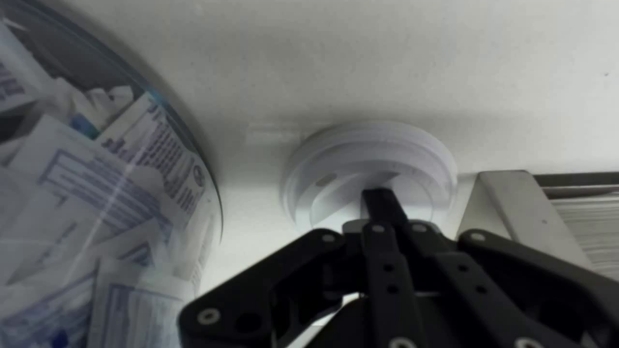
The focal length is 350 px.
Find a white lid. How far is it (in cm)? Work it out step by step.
Location: (360, 156)
Opposite edges: (283, 180), (456, 169)
Size in pixels = √((456 - 283)² + (180 - 169)²) = 173 px
True size ≈ 8.4 cm
Depth = focal length · true size / size in pixels = 350 · 8.4 / 173 = 17.0 cm
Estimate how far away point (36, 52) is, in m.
0.108
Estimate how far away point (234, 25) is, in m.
0.130
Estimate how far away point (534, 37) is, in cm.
13.3
